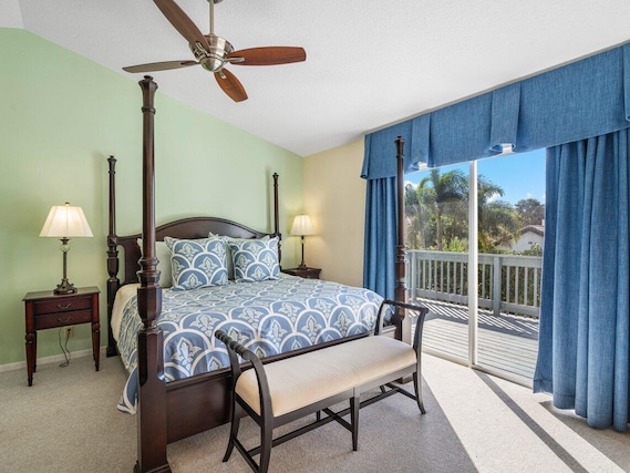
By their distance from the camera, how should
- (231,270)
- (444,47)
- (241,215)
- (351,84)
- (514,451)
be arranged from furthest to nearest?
(241,215), (231,270), (351,84), (444,47), (514,451)

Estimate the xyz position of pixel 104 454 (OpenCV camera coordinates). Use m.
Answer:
(-1.22, 1.26, 1.84)

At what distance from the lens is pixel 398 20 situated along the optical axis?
216cm

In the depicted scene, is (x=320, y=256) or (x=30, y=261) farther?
(x=320, y=256)

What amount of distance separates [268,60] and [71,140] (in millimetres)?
2495

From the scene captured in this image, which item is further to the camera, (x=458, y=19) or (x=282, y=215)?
(x=282, y=215)

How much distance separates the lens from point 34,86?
305cm

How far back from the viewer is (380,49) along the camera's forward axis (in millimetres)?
2449

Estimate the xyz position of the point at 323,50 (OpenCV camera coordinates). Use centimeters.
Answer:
(7, -146, 255)

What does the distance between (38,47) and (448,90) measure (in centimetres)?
390

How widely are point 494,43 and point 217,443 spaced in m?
3.17

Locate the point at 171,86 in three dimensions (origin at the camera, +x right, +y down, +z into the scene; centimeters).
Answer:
(-159, -165, 354)

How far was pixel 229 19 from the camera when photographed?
2.38 metres

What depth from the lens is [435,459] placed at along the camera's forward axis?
186 centimetres

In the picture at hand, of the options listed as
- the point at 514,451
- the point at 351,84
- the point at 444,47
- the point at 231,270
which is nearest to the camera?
the point at 514,451

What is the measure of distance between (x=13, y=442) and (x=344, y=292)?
7.79 ft

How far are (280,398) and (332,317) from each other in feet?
3.01

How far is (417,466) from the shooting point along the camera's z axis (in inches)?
70.7

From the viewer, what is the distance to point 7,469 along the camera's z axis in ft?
5.58

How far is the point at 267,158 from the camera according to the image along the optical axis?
4627 millimetres

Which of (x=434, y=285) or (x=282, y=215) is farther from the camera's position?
(x=282, y=215)

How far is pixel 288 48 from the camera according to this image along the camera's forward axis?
1.95 meters

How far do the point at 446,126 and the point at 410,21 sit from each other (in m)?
1.24
